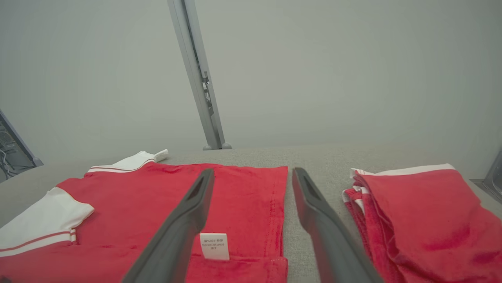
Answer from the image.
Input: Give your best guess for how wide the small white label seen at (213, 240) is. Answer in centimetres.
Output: About 2.5 cm, judging by the image.
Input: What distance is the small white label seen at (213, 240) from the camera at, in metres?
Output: The depth is 0.179 m.
